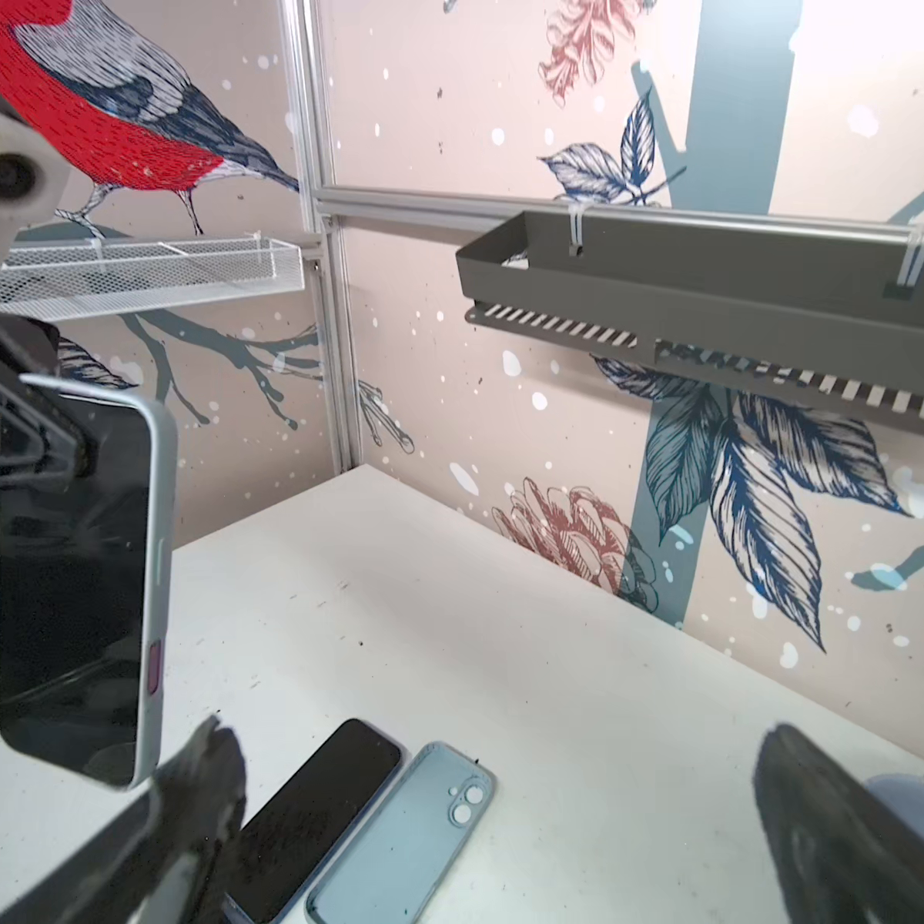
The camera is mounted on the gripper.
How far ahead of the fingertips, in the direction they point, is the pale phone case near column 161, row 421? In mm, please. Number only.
112
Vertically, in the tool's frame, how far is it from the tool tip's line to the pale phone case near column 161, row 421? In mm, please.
up by 13
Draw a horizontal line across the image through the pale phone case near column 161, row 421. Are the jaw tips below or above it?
below
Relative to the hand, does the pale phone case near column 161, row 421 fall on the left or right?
left
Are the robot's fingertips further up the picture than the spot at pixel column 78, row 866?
yes
